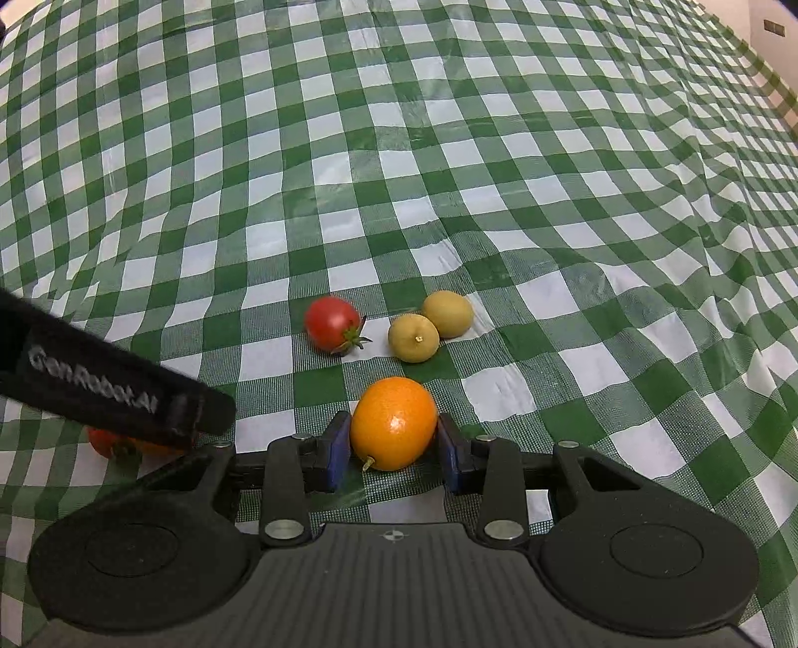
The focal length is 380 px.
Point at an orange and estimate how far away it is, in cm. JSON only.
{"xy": [394, 417], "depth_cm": 13.1}
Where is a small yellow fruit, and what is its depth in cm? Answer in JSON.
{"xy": [414, 338], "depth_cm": 19.5}
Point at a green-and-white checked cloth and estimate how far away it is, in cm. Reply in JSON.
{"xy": [586, 167], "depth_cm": 30.1}
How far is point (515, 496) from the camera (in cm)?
6.9
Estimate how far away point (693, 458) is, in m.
0.13
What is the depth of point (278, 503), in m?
0.07
